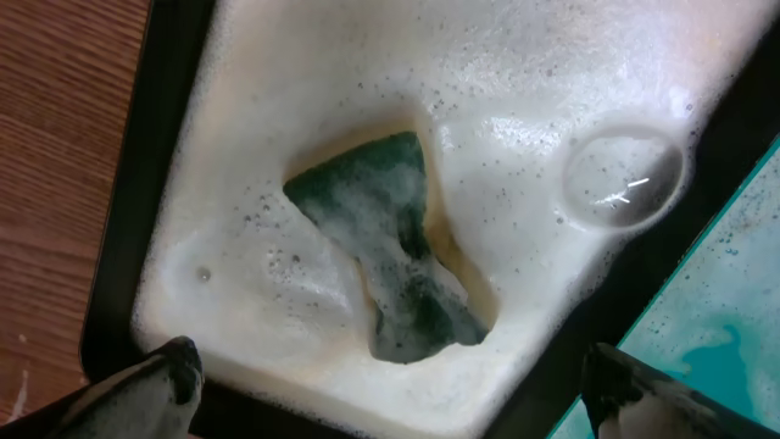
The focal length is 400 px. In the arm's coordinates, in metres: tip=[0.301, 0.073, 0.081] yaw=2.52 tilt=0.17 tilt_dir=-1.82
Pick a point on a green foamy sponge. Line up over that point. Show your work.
Green foamy sponge: pixel (390, 255)
Spot straight below the gripper: (399, 264)
Error right in the picture ≈ -0.003 m
Error up in the picture ≈ 0.004 m
Picture right, in the arm's axes = (cos(yaw), sin(yaw)) = (cos(2.52), sin(2.52)) = (-0.813, 0.582)
Picture up, in the arm's axes = (-sin(yaw), cos(yaw)) = (-0.582, -0.813)
Move = error right · picture right + error up · picture up = -0.003 · (-0.813, 0.582) + 0.004 · (-0.582, -0.813) = (0.000, -0.005) m
Target = tip + move = (0.301, 0.073) + (0.000, -0.005) = (0.301, 0.068) m
Distance to move = √(0.000² + (-0.005)²) = 0.005 m
Lined up before moving (within 0.02 m)? 0.005 < 0.02, so yes
